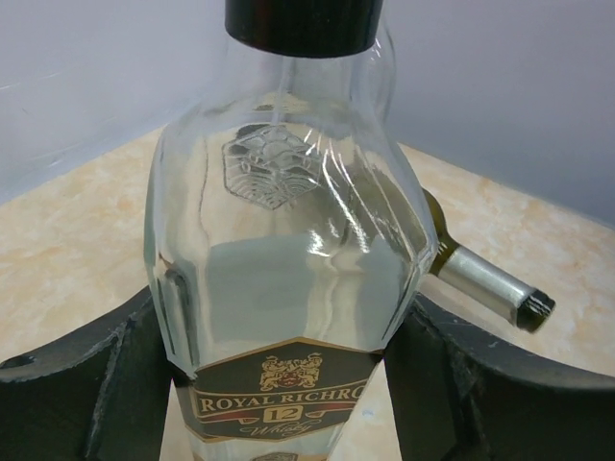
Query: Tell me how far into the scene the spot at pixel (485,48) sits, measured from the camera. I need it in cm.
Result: About 46.4 centimeters from the camera.
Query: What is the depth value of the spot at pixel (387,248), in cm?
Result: Maybe 9.1 centimeters.
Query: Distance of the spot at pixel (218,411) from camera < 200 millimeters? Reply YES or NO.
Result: YES.
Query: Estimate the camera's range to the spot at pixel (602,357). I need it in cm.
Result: Maybe 30.9 centimeters.
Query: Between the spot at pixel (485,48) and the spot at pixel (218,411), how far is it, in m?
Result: Somewhere around 0.479 meters.
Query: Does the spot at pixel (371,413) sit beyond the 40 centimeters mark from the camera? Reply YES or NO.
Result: NO.
